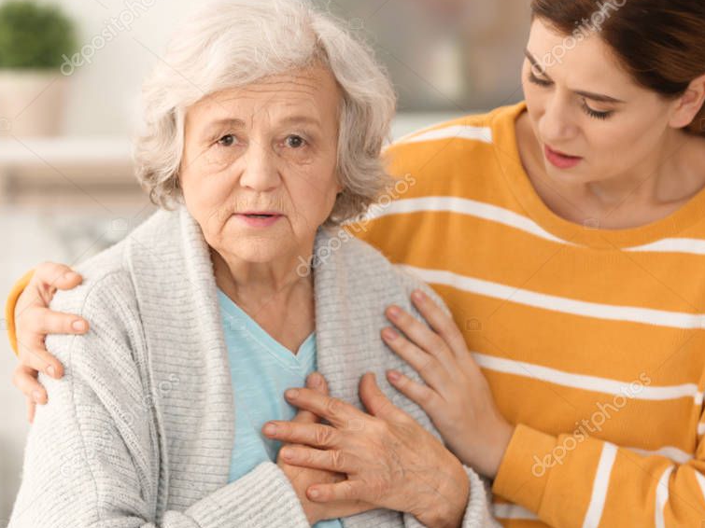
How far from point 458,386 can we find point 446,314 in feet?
0.55

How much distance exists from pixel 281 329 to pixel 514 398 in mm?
451

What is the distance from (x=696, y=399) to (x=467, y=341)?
386mm

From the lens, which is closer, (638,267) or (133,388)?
(133,388)

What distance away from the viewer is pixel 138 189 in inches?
260

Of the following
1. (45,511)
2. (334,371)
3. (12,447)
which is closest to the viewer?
(45,511)

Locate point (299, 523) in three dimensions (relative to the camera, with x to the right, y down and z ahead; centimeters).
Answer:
(-6, 32, 254)

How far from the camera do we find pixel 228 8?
272cm

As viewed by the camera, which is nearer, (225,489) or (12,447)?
(225,489)

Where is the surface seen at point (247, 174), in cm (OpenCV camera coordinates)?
(-13, -11, 264)

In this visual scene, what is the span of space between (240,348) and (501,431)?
1.49 feet

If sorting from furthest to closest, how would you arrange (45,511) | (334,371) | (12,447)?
1. (12,447)
2. (334,371)
3. (45,511)

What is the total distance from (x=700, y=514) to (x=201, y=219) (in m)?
0.81

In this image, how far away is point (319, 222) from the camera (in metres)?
2.86

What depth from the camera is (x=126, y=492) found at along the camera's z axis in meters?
2.44

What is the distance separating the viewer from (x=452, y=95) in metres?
6.09

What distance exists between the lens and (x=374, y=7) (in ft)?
19.5

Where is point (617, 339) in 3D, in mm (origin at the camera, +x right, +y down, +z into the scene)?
(391, 111, 3103)

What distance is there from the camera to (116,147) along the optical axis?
594 centimetres

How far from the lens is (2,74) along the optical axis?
6029mm

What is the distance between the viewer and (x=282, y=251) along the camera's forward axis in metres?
2.74

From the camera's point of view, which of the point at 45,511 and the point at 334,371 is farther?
the point at 334,371

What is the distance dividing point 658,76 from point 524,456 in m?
0.58
